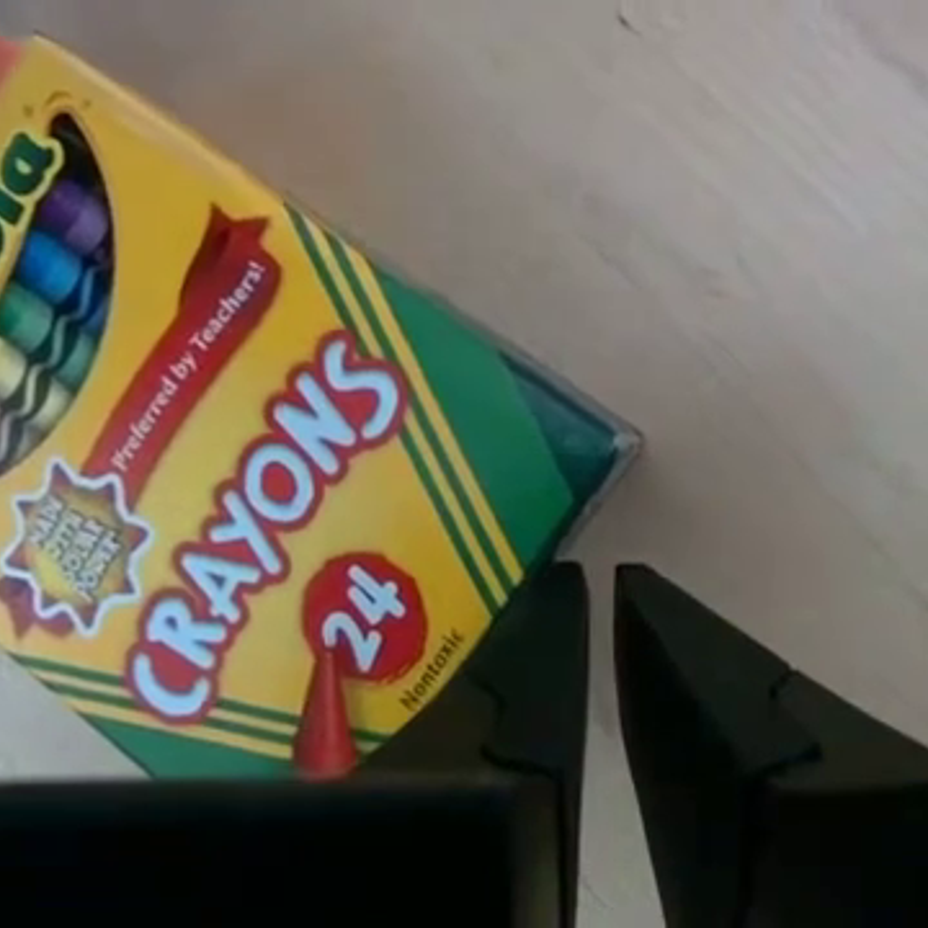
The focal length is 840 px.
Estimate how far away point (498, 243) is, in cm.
12.8
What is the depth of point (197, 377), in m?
0.105
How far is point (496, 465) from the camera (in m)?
0.099
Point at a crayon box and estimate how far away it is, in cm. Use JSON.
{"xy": [230, 478], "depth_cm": 10.5}
